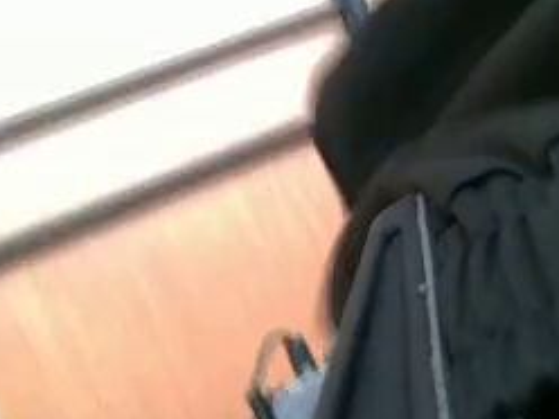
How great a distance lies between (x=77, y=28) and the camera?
119.4cm

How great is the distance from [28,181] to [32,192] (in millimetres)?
18

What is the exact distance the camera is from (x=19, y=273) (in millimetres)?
1104

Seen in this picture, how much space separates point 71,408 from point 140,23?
0.591m

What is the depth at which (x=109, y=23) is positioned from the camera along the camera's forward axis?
1199 millimetres

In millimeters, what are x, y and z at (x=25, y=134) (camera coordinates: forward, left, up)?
(1152, 367, 109)

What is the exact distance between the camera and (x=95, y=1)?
120.5 centimetres

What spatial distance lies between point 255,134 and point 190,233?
186mm

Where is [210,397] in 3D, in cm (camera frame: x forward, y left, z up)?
(108.1, 9.9, -27.5)

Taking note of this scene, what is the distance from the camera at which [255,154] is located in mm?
1168

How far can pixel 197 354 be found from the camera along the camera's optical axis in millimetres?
1094

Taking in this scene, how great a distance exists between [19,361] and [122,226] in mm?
236

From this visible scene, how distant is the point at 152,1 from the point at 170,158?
258 millimetres

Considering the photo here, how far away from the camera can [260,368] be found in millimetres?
1080

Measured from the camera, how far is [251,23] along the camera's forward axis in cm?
121.6

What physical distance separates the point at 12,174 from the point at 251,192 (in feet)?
1.125

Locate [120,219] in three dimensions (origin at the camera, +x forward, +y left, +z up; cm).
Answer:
(113.1, 23.0, -1.7)

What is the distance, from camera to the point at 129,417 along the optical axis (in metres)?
1.068
